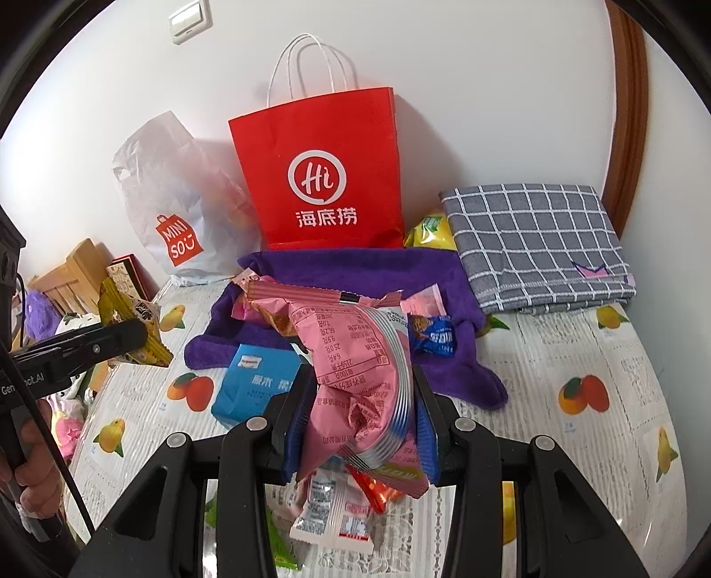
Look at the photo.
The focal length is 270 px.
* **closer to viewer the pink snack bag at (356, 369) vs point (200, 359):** The pink snack bag at (356, 369)
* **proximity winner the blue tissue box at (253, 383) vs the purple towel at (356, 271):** The blue tissue box
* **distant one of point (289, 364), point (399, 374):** Point (289, 364)
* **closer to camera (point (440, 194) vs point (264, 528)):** Point (264, 528)
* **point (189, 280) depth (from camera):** 0.47 metres
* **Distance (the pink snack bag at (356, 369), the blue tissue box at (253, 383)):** 0.18 metres
